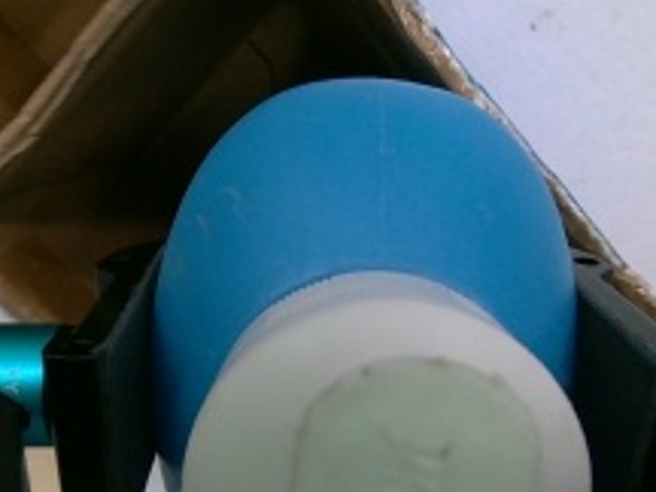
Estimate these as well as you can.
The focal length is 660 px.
The bottle near (359,217) or point (34,19): which one is nearer the camera?
Answer: The bottle near (359,217)
Please compare point (195,384) and point (71,83) and say which is nearer to the camera.
Answer: Point (195,384)
Work out how far point (493,444) is from the camera's viewpoint.
Answer: 5.9 cm
